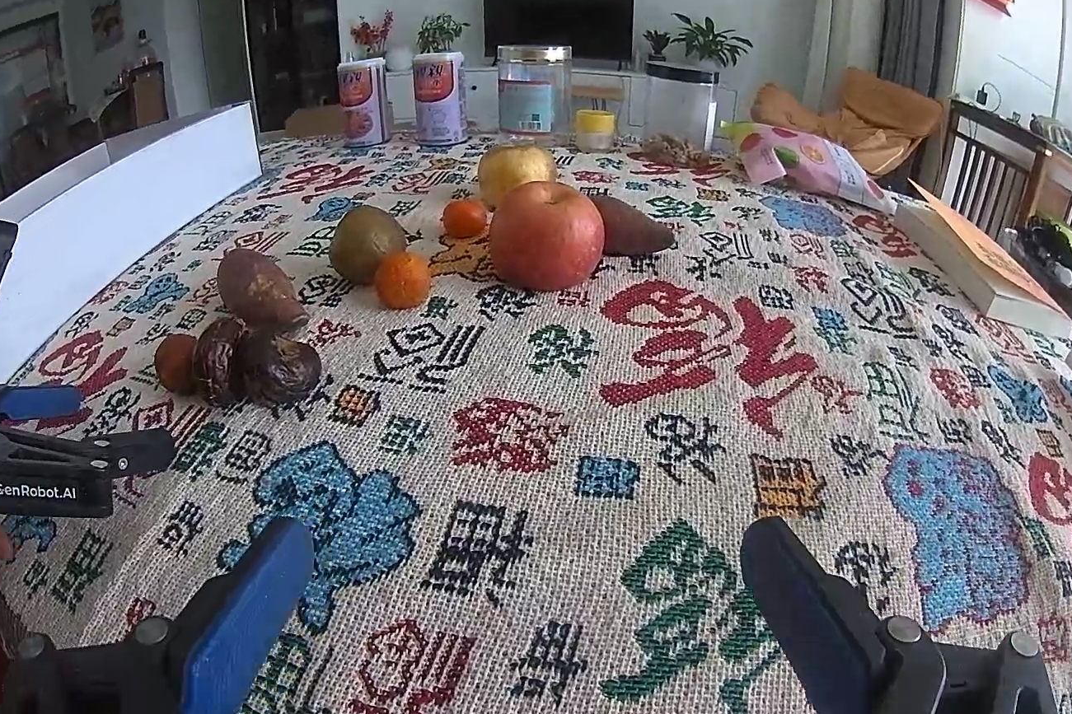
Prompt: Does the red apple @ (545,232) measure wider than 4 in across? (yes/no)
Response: no

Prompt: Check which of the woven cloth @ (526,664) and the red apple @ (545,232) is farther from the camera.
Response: the red apple

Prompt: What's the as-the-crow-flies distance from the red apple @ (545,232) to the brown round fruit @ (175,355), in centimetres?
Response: about 20.8 cm

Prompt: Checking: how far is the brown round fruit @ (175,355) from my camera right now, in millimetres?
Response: about 212 mm

